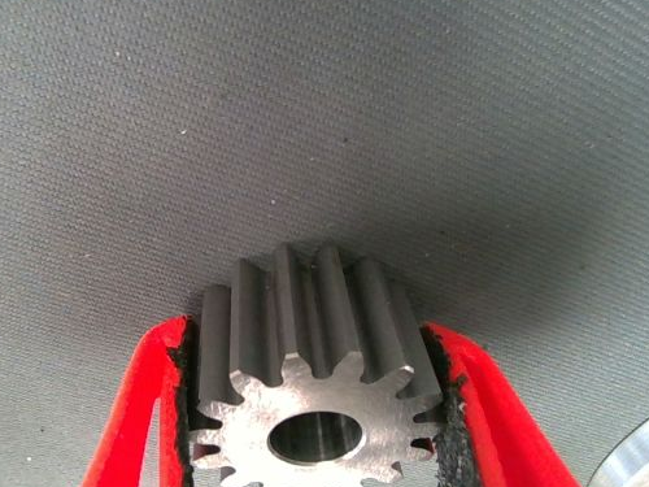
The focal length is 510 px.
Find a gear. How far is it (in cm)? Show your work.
Location: (319, 388)
Edges: (199, 374), (434, 374)
Apparent span = 434 - 199 = 235 px
True span ≈ 3.6 cm
Distance = focal length * true span / apparent span = 510 * 3.6 / 235 = 7.8 cm
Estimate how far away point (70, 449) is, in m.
0.122
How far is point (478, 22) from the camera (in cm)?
6.7
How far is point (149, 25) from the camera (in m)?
0.066
